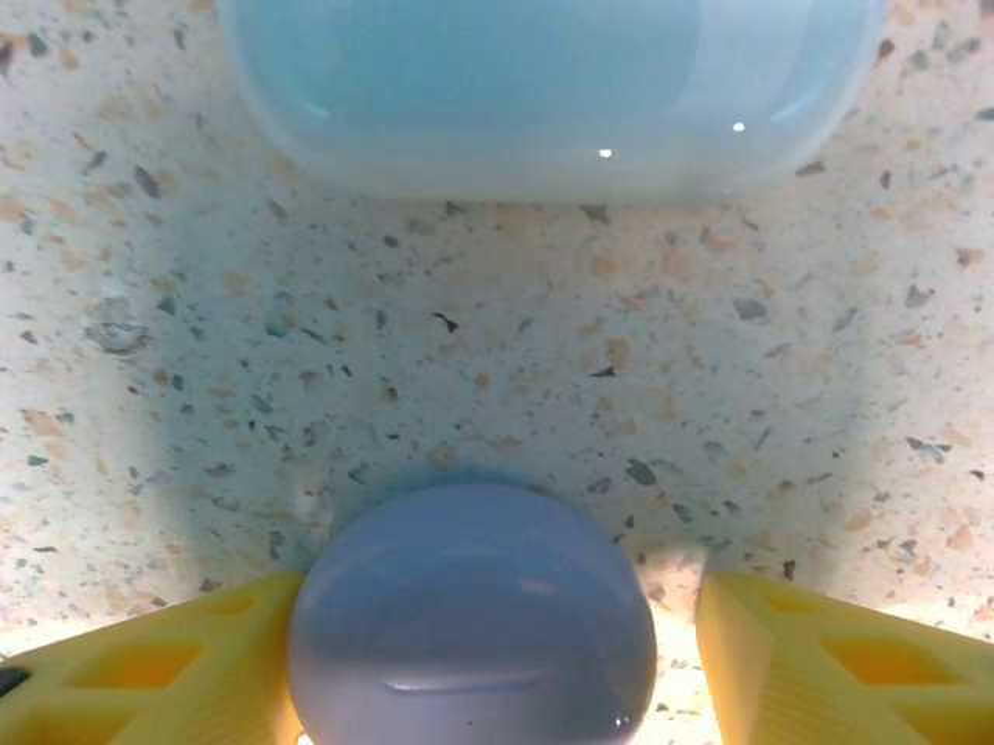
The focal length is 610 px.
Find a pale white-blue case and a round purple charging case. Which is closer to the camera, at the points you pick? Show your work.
Pale white-blue case: pixel (544, 93), depth ≈ 5.1 cm
Round purple charging case: pixel (471, 613), depth ≈ 7.1 cm
Depths: 5.1 < 7.1
Closer to the camera: pale white-blue case
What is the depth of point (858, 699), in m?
0.06
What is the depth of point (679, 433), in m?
0.08
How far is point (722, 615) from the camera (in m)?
0.08
